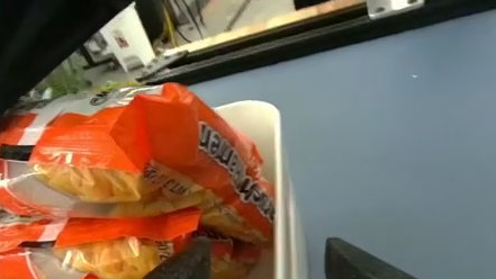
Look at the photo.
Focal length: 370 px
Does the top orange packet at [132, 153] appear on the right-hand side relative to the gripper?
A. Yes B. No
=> B
